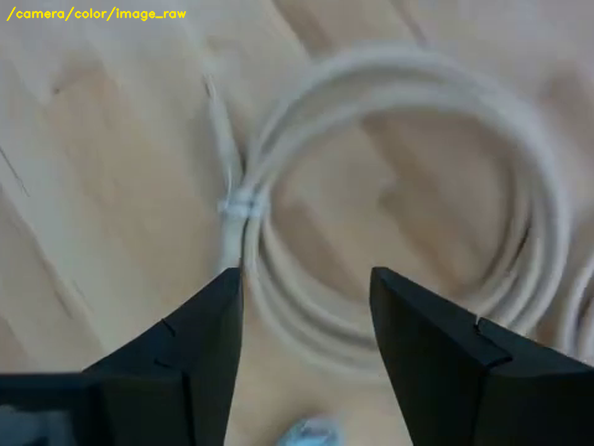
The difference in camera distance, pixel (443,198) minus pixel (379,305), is 0.089 m.
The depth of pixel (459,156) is 0.187 m.
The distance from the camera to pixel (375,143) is 0.191 m.
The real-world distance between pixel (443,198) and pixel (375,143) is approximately 0.041 m.
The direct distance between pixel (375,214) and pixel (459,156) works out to 0.046 m.
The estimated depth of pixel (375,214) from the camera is 0.194 m.
